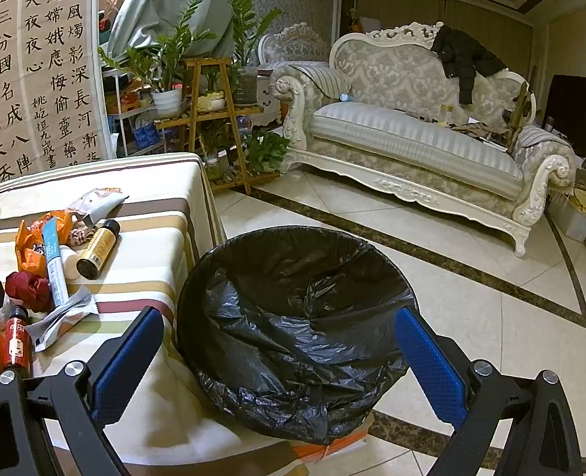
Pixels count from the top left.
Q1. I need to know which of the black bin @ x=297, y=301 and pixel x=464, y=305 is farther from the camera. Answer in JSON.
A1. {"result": "pixel x=464, y=305"}

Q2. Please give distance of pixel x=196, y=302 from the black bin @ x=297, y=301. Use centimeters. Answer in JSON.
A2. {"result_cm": 17.1}

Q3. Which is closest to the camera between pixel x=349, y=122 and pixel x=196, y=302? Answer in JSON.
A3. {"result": "pixel x=196, y=302"}

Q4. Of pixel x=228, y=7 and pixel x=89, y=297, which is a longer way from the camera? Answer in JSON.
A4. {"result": "pixel x=228, y=7"}

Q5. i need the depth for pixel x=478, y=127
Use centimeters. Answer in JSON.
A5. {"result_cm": 126.0}

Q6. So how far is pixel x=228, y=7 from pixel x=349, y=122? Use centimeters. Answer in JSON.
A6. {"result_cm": 105.6}

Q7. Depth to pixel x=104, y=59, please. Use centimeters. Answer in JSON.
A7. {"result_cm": 75.2}

